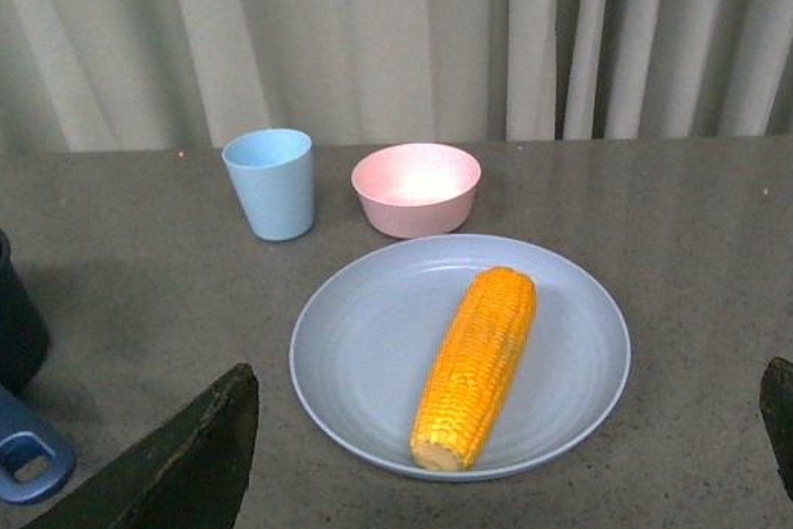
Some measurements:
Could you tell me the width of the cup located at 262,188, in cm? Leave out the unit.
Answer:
6.6
